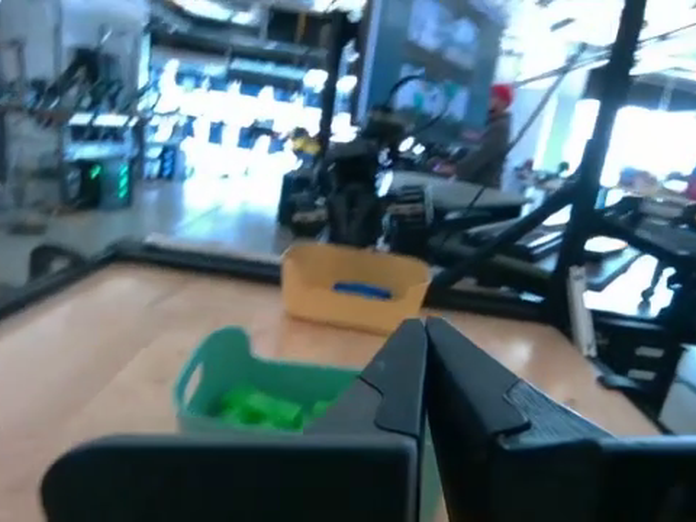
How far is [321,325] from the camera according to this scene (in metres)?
0.632

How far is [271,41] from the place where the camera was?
4.434 m

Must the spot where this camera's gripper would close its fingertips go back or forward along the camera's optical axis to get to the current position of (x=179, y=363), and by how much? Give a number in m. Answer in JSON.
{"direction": "forward", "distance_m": 0.381}

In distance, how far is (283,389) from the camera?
0.405m

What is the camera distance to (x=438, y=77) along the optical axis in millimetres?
1158

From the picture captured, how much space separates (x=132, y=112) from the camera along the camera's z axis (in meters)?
4.539

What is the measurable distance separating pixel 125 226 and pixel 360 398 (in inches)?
168.84

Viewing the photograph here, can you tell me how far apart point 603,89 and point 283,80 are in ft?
13.809

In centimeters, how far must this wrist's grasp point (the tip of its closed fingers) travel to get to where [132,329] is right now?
51.3

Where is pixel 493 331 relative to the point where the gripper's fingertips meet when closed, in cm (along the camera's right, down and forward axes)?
(20.6, 8.7, 59.4)

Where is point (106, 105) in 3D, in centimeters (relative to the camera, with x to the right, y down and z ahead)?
(-218.8, -141.7, 439.4)

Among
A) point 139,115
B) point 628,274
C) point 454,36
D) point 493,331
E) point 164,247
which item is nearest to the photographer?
point 493,331

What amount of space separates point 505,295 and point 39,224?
4029mm

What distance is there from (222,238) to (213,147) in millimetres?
1404

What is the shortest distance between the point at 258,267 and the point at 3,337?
1.218ft

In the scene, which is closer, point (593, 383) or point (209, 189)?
point (593, 383)

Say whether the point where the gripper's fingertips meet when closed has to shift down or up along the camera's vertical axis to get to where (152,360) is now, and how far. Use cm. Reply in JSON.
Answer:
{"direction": "down", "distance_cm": 8.1}

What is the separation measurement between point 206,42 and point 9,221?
7.529 feet

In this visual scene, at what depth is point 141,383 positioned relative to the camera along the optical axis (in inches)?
17.54

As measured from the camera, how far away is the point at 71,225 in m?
3.879

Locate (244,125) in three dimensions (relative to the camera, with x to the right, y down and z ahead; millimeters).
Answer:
(-1003, -1322, 4657)

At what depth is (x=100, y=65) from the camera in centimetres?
431.9

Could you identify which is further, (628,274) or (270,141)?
(270,141)

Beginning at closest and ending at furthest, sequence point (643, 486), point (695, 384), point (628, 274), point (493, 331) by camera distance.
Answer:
point (643, 486)
point (493, 331)
point (628, 274)
point (695, 384)

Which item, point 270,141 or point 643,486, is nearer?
point 643,486

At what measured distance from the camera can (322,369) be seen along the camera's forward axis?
1.333ft

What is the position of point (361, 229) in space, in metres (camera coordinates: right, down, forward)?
(0.018, -0.038, 0.575)
